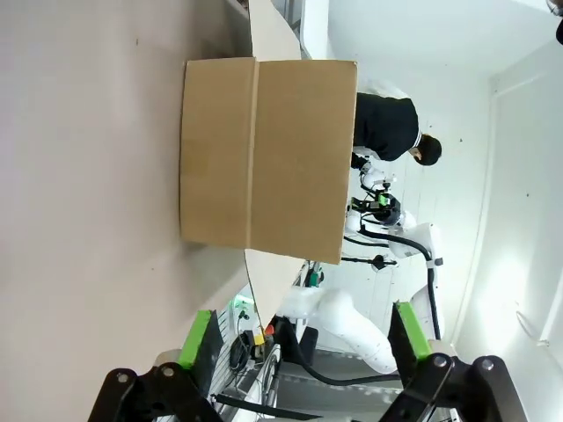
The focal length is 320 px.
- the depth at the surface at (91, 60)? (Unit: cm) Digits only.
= 23.5
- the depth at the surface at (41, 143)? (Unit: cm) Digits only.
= 20.3
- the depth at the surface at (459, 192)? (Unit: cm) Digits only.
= 297.5
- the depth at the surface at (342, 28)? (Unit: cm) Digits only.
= 232.9
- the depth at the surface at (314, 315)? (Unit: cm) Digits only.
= 99.2
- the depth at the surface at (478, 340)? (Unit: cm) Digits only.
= 285.0
